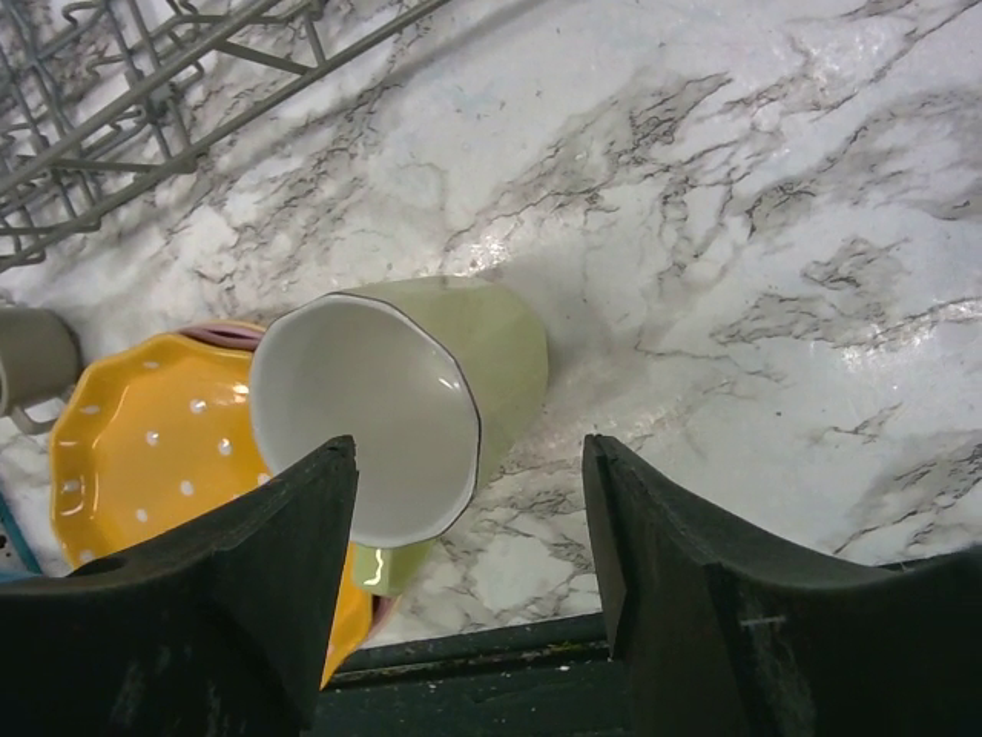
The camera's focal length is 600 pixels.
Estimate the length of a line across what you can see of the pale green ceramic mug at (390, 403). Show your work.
Real size ≈ 8.0 cm
Opposite edges: (283, 318), (486, 479)
Size in the image = sqrt((486 - 283)^2 + (479 - 318)^2) = 259 px
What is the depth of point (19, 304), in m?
0.40
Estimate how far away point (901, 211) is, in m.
0.22
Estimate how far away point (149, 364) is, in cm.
29.6
